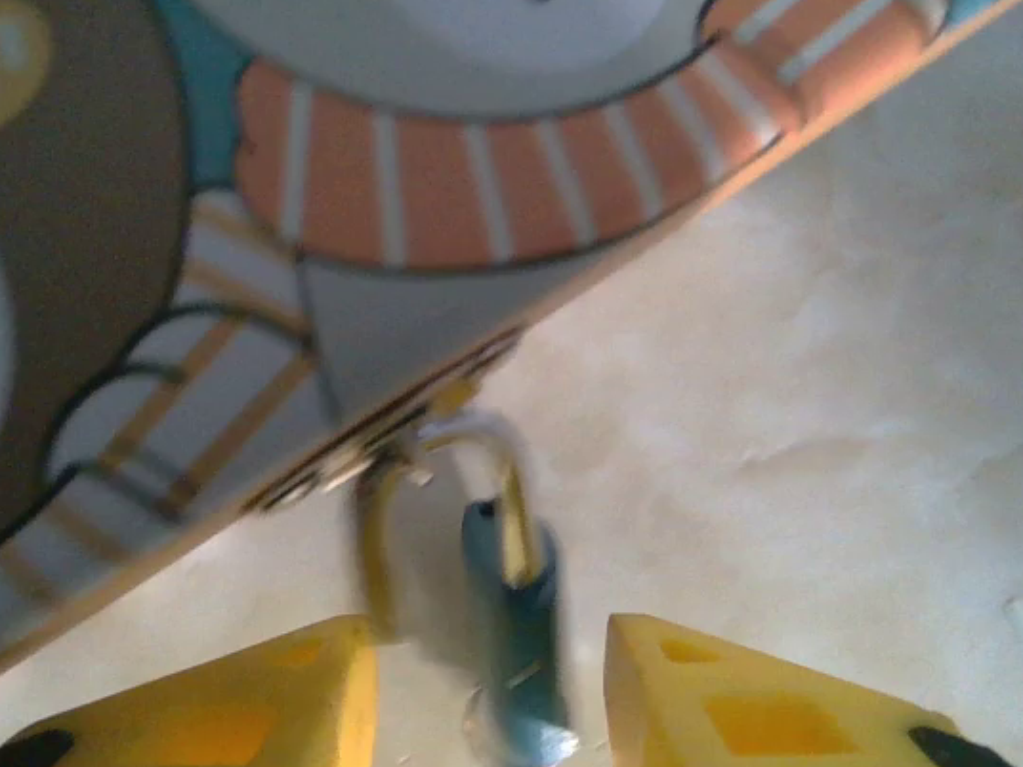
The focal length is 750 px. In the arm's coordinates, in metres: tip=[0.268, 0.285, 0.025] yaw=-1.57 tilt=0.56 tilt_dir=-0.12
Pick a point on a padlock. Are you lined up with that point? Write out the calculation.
Padlock: pixel (510, 636)
Where the gripper would land: (491, 651)
Error right in the image ≈ 0.002 m
Error up in the image ≈ 0.002 m
Image right, in the arm's axes = (cos(yaw), sin(yaw)) = (cos(-1.57), sin(-1.57)) = (0.001, -1.000)
Image up, in the arm's axes = (-sin(yaw), cos(yaw)) = (1.000, 0.001)
Move = error right × image right + error up × image up = 0.002 × (0.001, -1.000) + 0.002 × (1.000, 0.001) = (0.002, -0.002) m
New position = tip + move = (0.268, 0.285) + (0.002, -0.002) = (0.270, 0.283) m
Distance to move = √(0.002² + (-0.002)²) = 0.003 m
Lined up (within 0.02 m)? 0.003 < 0.02, so yes
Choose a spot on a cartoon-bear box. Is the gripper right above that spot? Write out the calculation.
Cartoon-bear box: pixel (222, 170)
Where the gripper would land: (491, 651)
Error right in the image ≈ -0.019 m
Error up in the image ≈ 0.040 m
Image right, in the arm's axes = (cos(yaw), sin(yaw)) = (cos(-1.57), sin(-1.57)) = (0.001, -1.000)
Image up, in the arm's axes = (-sin(yaw), cos(yaw)) = (1.000, 0.001)
Move = error right × image right + error up × image up = -0.019 × (0.001, -1.000) + 0.040 × (1.000, 0.001) = (0.040, 0.019) m
New position = tip + move = (0.268, 0.285) + (0.040, 0.019) = (0.308, 0.304) m
Distance to move = √(0.040² + 0.019²) = 0.044 m
Lined up (within 0.02 m)? 0.044 ≥ 0.02, so no
